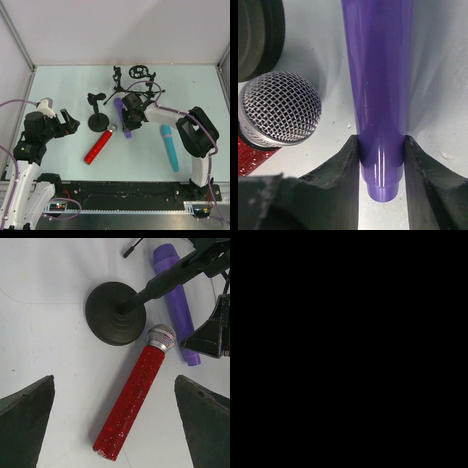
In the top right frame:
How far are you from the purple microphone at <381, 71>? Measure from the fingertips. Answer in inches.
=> 2.5 in
